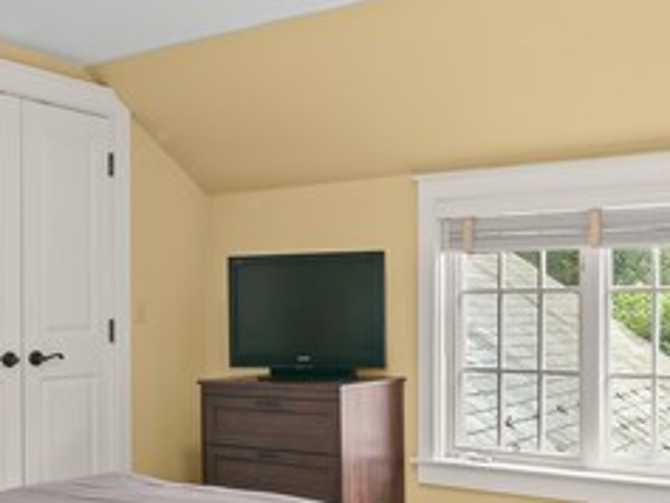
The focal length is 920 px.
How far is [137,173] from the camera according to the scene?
196 inches

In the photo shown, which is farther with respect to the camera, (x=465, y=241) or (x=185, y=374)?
(x=185, y=374)

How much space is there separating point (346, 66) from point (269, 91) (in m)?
0.49

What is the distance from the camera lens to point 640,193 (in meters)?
3.78

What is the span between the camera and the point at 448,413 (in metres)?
4.38

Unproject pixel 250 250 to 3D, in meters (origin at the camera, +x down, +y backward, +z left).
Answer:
(0.01, -5.13, 0.45)

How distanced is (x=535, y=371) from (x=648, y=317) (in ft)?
1.97

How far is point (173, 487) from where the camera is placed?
2.94 meters

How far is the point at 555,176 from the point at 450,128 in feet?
1.70

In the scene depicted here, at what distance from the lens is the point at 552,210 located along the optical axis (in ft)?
13.3

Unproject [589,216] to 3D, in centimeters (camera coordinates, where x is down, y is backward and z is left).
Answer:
(-15, -394, -112)

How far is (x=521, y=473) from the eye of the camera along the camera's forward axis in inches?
159

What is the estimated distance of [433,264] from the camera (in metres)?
4.37

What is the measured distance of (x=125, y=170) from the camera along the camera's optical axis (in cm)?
489

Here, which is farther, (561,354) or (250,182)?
(250,182)

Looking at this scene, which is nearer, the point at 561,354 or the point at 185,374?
the point at 561,354

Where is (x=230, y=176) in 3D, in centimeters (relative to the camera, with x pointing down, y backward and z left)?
(-39, -510, 55)

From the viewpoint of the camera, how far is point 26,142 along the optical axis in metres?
4.46

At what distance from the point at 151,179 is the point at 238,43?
1.11 meters

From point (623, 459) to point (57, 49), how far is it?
322cm

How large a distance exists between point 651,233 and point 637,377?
2.11 ft
